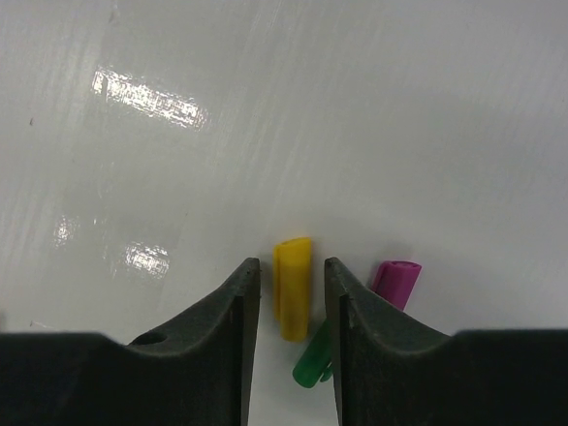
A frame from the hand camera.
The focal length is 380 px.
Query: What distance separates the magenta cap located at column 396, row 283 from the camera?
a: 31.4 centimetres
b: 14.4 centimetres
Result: b
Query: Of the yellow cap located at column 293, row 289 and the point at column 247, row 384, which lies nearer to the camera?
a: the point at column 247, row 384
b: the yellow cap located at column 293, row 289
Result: a
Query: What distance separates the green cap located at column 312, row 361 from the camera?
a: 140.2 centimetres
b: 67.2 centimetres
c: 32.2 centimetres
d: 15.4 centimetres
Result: d
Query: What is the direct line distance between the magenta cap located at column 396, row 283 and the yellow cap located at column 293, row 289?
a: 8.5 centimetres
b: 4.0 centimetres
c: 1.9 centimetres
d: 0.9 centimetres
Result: b
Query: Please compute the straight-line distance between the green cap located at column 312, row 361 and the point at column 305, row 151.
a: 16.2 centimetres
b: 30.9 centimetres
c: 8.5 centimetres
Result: c
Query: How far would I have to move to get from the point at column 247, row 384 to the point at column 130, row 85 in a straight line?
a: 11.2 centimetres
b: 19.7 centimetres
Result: a
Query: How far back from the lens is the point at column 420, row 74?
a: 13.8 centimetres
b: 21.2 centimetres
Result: a
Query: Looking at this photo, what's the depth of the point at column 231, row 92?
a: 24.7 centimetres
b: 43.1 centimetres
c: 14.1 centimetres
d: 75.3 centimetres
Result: c
